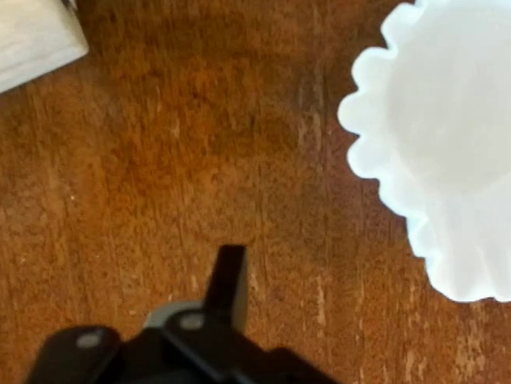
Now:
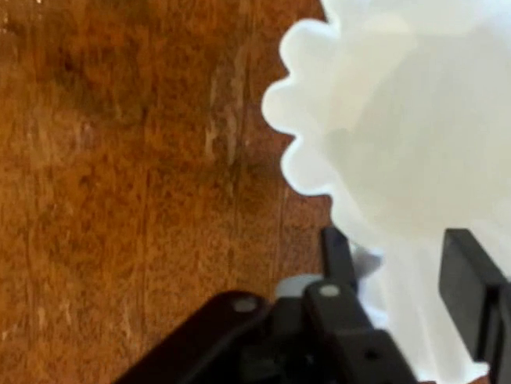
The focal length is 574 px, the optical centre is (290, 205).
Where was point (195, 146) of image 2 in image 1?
[291, 140]
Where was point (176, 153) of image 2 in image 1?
[278, 148]
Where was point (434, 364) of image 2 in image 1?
[491, 283]
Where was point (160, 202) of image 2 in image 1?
[270, 186]
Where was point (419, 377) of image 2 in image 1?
[485, 294]
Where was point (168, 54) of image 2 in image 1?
[265, 74]
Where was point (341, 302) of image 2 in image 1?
on the gripper
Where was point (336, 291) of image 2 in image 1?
on the gripper
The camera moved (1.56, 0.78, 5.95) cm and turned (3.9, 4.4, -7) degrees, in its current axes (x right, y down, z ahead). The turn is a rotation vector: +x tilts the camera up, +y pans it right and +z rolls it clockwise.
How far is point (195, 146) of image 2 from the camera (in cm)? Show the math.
In image 1: (291, 140)
Lens distortion: small
Corrected for the turn = (291, 140) rotated by (-3.9, -4.4, 7) degrees = (253, 177)
Parallax in x = 253 - 195 = 58 px
Pixels from centre = 253 - 290 = -37 px
Depth = (focal length × move right - pixels from centre × move ahead) / parallax = (574 × 1.56 - (-37) × 5.95) / 58 = (895.44 - (-220.15)) / 58 = 1115.59 / 58 = 19.2 cm
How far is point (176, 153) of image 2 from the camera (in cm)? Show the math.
In image 1: (278, 148)
Lens distortion: small
Corrected for the turn = (278, 148) rotated by (-3.9, -4.4, 7) degrees = (239, 183)
Parallax in x = 239 - 176 = 63 px
Pixels from centre = 239 - 290 = -51 px
Depth = (focal length × move right - pixels from centre × move ahead) / parallax = (574 × 1.56 - (-51) × 5.95) / 63 = (895.44 - (-303.45)) / 63 = 1198.89 / 63 = 19.0 cm
